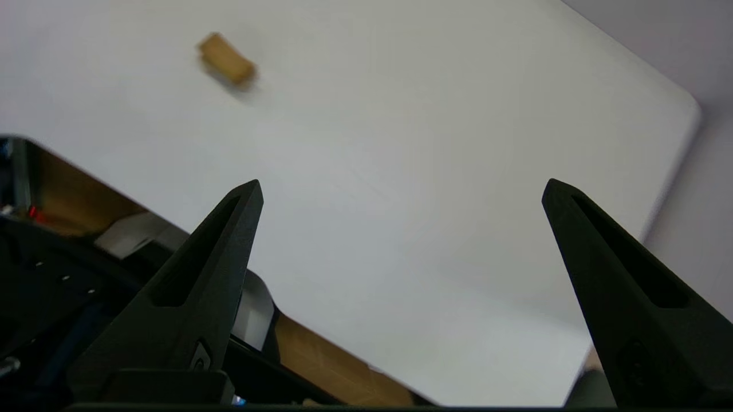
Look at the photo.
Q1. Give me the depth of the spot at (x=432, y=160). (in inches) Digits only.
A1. 20.5

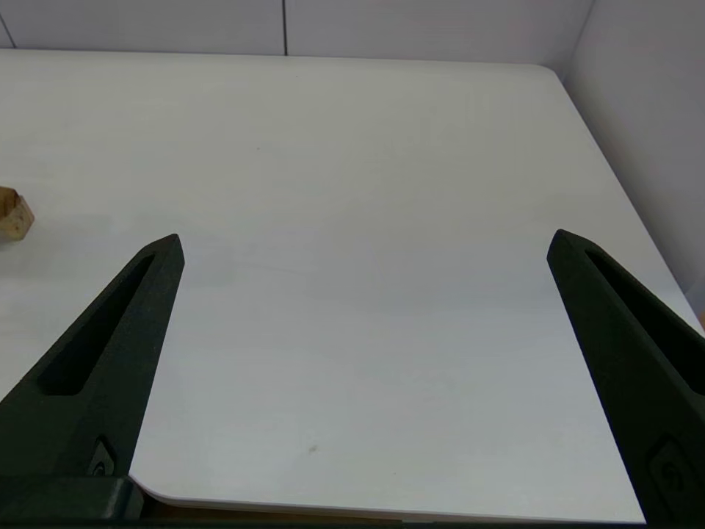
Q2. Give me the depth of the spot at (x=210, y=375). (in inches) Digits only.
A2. 12.7

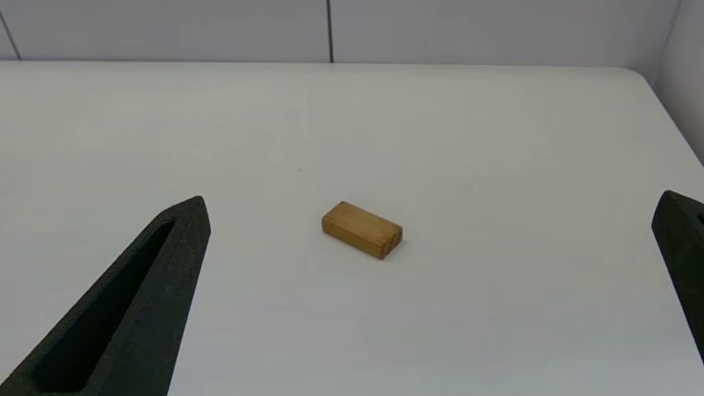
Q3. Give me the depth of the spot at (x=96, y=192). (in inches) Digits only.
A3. 20.7

